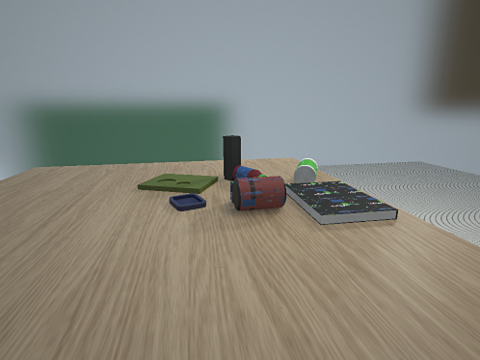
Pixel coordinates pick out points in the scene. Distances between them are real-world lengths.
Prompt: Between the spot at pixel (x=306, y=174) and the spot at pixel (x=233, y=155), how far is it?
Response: 23 cm

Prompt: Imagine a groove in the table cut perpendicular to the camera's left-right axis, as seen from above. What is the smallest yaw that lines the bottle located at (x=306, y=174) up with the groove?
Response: 16 deg

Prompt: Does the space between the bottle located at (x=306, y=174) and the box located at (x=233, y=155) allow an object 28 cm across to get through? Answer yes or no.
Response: no

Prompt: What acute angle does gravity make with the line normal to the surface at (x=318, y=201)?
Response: 0 deg

